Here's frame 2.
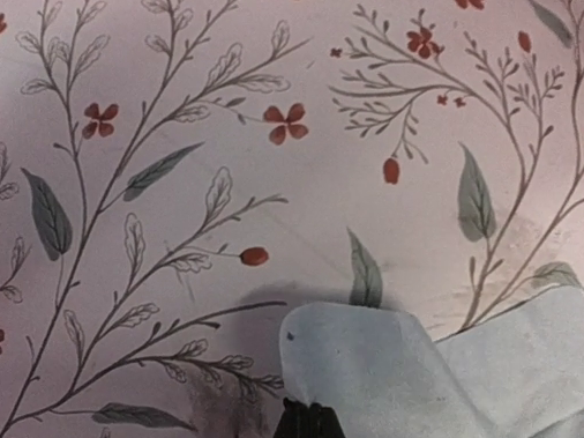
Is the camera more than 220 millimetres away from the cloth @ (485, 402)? no
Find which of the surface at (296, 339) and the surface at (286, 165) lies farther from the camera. the surface at (286, 165)
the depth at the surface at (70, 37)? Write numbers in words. one hundred twenty-one millimetres
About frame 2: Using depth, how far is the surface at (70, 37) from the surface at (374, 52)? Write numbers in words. one hundred eleven millimetres
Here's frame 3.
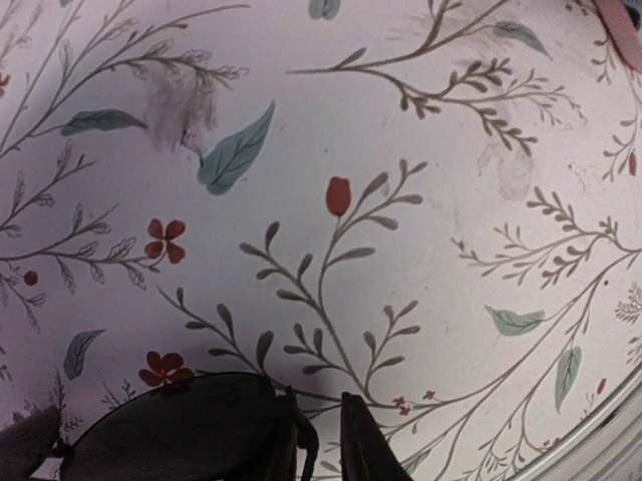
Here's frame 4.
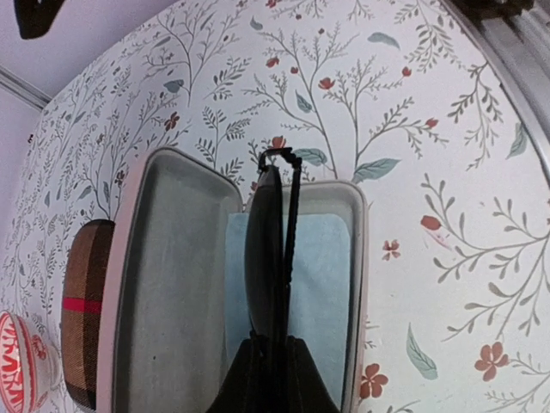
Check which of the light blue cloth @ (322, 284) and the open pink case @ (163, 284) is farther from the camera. the light blue cloth
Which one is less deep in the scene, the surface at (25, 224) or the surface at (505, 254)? the surface at (505, 254)
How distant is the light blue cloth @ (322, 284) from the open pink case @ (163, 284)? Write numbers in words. eighty-one millimetres
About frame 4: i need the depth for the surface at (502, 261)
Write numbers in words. one hundred fourteen millimetres
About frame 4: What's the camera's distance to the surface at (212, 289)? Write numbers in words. one hundred fifty-five millimetres
